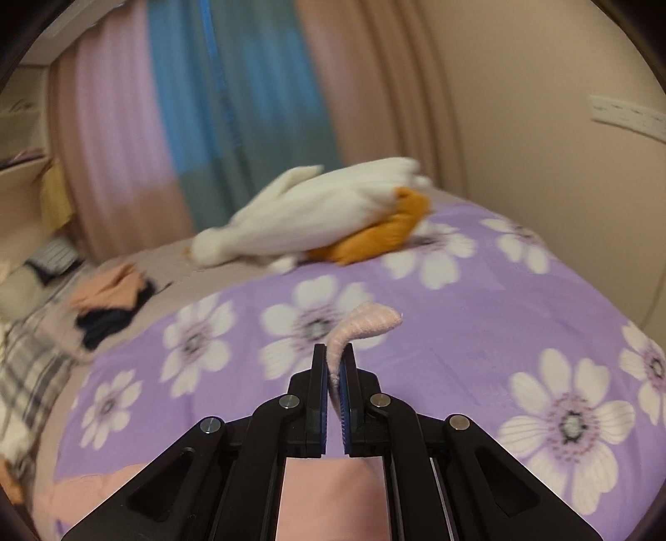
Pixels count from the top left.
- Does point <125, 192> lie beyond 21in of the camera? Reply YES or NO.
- YES
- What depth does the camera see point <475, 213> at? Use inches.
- 24.7in
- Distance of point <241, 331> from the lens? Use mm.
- 506mm
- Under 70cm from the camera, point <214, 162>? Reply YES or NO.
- NO
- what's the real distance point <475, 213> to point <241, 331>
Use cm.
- 67.7cm
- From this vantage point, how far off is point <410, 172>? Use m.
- 0.579m
